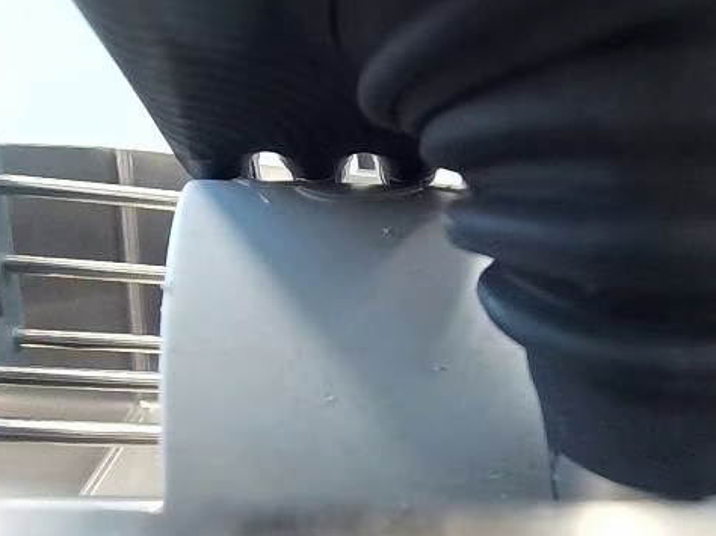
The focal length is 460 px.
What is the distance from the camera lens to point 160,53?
0.070m

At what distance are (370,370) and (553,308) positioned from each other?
33 millimetres

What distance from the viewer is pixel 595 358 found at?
57 mm

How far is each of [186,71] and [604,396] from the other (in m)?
0.076

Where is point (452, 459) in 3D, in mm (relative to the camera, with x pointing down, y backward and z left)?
(32, -73, -16)

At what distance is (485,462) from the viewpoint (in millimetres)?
73

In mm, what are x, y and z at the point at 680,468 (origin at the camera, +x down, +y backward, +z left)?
(29, -61, -46)

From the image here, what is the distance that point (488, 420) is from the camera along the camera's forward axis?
0.075 m

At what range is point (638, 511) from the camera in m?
0.063

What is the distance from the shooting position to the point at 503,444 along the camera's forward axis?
0.073 m

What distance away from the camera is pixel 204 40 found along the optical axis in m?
0.065

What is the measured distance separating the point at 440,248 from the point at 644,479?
0.159 feet

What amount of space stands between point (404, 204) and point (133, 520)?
0.227ft

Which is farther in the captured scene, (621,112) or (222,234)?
(222,234)

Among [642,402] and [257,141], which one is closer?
[642,402]

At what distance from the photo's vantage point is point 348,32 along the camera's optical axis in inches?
2.24
